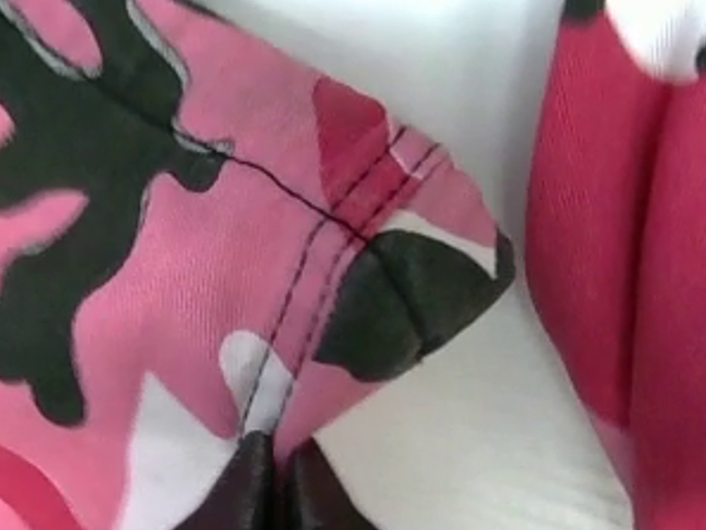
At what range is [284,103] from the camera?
0.161 m

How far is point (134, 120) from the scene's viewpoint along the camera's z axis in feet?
0.546

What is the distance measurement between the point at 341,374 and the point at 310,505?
38 millimetres

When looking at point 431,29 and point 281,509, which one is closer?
point 281,509

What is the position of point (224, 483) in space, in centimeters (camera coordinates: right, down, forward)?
(-1.7, 2.9, 12.1)

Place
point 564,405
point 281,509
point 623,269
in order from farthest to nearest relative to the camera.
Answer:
1. point 564,405
2. point 623,269
3. point 281,509

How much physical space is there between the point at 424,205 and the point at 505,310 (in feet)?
0.106

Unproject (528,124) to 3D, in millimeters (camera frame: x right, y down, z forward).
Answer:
(30, -24, 165)

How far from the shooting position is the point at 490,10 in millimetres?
162

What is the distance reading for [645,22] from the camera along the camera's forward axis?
144 millimetres

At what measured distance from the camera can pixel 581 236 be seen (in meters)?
0.153

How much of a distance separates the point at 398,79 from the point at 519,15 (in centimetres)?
2.3

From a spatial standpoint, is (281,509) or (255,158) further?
(255,158)

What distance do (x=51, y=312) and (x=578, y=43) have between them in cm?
10.3

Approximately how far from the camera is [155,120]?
0.166 meters

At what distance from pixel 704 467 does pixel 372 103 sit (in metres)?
0.077

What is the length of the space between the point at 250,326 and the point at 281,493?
0.127 ft

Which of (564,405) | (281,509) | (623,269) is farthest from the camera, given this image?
(564,405)

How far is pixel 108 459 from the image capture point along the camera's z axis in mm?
171

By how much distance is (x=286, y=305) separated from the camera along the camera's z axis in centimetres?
15.4

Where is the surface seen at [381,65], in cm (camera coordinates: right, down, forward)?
(0.5, -3.5, 17.0)

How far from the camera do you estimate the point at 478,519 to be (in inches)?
7.28
